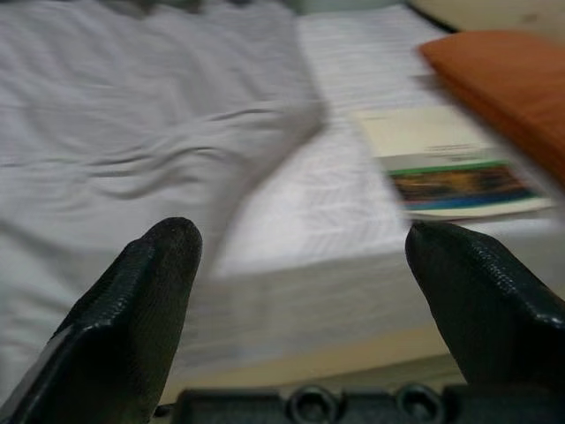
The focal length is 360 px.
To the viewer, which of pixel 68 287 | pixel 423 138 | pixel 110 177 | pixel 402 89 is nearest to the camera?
pixel 68 287

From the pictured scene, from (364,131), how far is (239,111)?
8.74 inches

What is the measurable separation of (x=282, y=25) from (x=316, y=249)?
719 millimetres

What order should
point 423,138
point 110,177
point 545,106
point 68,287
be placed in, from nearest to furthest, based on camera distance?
1. point 68,287
2. point 110,177
3. point 545,106
4. point 423,138

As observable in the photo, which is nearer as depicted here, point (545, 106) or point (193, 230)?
point (193, 230)

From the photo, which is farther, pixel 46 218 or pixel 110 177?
pixel 110 177

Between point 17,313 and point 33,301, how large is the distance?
17 millimetres

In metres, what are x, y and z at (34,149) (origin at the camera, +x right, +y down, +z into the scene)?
(-0.359, -0.086, 0.514)

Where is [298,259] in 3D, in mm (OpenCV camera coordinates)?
(19, 60, 426)

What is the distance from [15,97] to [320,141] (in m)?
0.541

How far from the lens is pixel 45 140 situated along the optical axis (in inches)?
21.03

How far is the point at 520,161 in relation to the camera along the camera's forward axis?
21.70 inches

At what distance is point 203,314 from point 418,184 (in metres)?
0.341

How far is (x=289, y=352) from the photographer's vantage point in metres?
0.514

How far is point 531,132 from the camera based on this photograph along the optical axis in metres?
0.514

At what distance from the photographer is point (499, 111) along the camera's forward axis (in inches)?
22.28

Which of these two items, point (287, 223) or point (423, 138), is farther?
point (423, 138)

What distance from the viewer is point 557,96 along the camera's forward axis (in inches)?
19.74

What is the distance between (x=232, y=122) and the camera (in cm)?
48.6

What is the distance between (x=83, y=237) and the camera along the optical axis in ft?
1.147

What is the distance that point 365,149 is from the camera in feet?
1.861

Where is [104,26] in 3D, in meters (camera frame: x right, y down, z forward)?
(-0.443, -0.454, 0.880)

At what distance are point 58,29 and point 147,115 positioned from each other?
479 mm
